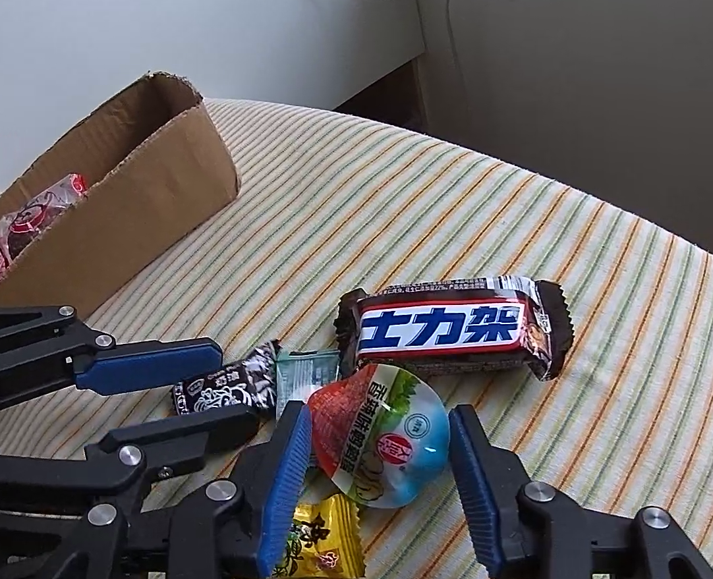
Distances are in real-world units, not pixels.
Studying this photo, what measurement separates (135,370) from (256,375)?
0.05m

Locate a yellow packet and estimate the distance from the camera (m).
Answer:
(323, 545), 0.101 m

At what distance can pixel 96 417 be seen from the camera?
0.514 ft

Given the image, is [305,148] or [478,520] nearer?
[478,520]

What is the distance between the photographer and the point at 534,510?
0.07m

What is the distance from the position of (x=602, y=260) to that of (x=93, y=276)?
245mm

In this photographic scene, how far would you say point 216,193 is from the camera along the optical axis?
213 millimetres

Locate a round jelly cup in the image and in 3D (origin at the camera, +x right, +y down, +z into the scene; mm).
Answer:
(379, 442), at (6, 40, 102)

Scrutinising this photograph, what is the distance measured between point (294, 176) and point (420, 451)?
0.557ft

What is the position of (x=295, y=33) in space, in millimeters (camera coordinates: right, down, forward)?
(-77, -314, 424)

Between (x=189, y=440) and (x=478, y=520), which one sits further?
(x=189, y=440)

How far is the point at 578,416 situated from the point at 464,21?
579 millimetres

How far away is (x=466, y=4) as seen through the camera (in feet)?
1.51

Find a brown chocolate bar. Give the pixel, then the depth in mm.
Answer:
[458,330], 120 mm

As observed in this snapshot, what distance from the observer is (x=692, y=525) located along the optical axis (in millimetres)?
77

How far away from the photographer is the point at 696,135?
345 millimetres

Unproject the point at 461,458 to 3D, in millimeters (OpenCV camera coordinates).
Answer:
(26, 42, 93)

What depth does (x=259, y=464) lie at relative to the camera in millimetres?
86

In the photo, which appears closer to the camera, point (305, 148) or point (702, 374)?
point (702, 374)

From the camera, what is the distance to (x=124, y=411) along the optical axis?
0.15 m
